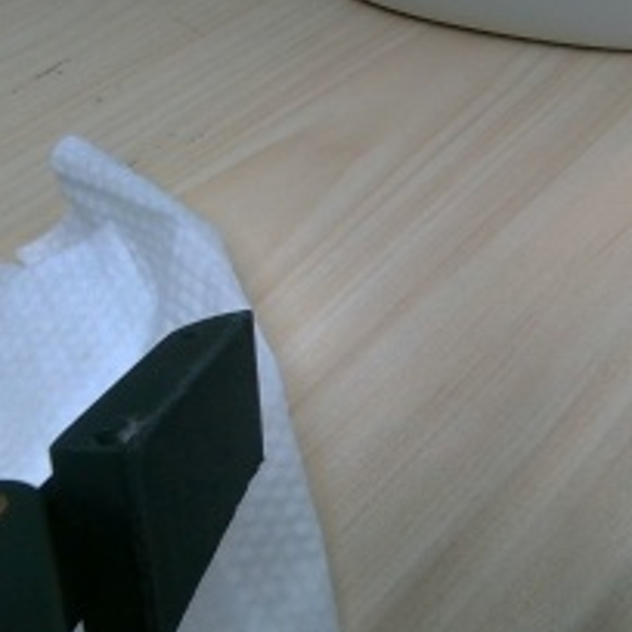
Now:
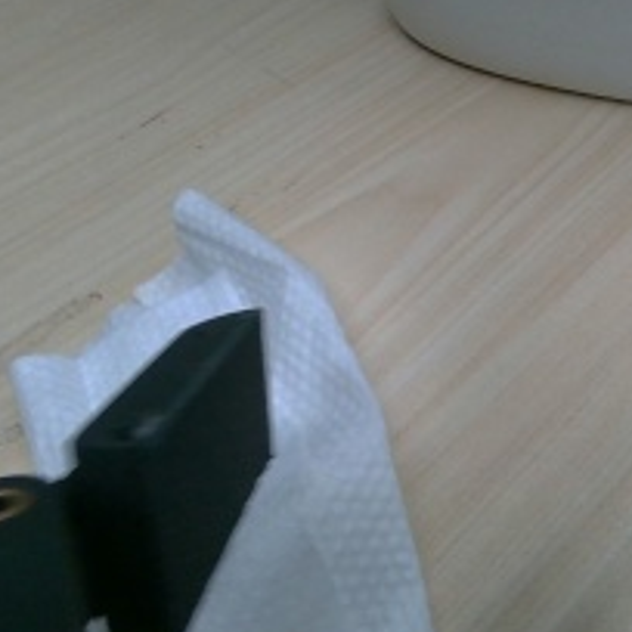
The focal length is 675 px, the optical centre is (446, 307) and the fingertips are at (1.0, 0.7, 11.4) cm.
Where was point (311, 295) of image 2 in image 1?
[203, 246]
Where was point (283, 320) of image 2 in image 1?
[173, 275]
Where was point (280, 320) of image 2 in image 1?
[170, 276]
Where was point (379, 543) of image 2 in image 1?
[275, 513]
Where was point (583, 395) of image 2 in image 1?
[509, 347]
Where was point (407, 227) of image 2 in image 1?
[321, 178]
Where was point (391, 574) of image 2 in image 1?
[290, 547]
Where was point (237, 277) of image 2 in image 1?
[125, 230]
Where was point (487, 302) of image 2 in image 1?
[406, 253]
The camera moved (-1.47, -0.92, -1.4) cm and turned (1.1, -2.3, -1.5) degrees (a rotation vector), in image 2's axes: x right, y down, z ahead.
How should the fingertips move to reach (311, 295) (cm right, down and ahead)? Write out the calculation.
Same point in image 1: (203, 246)
Lens distortion: small
Corrected for the turn = (203, 246) rotated by (-1.1, 2.3, 1.5) degrees = (235, 254)
Disparity in x = 235 - 311 = -76 px
Pixels from centre = 235 - 446 = -211 px
Depth = (focal length * move right - pixels from centre * move ahead) / disparity = (675 * (-1.47) - (-211) * (-1.4)) / (-76) = (-992.25 - 295.4) / (-76) = -1287.65 / (-76) = 16.9 cm
Right of the camera = (x - centre x) * depth / focal length = (311 - 446) * 16.9 / 675 = -3.4 cm
Down from the camera = (y - centre y) * depth / focal length = (295 - 307) * 16.9 / 675 = -0.3 cm
Offset = (right, down, depth) - fingertips = (-3.4, -0.3, 16.9) - (1.0, 0.7, 11.4) = (-4.4, -1.0, 5.5) cm
Would closing now pinch that exact spot? no
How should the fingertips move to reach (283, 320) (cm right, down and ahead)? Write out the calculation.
Same point in image 1: (173, 275)
Lens distortion: small
Corrected for the turn = (173, 275) rotated by (-1.1, 2.3, 1.5) degrees = (205, 282)
Disparity in x = 205 - 283 = -78 px
Pixels from centre = 205 - 446 = -241 px
Depth = (focal length * move right - pixels from centre * move ahead) / disparity = (675 * (-1.47) - (-241) * (-1.4)) / (-78) = (-992.25 - 337.4) / (-78) = -1329.65 / (-78) = 17.0 cm
Right of the camera = (x - centre x) * depth / focal length = (283 - 446) * 17.0 / 675 = -4.1 cm
Down from the camera = (y - centre y) * depth / focal length = (320 - 307) * 17.0 / 675 = 0.3 cm
Offset = (right, down, depth) - fingertips = (-4.1, 0.3, 17.0) - (1.0, 0.7, 11.4) = (-5.1, -0.4, 5.6) cm
Would closing now pinch that exact spot? no
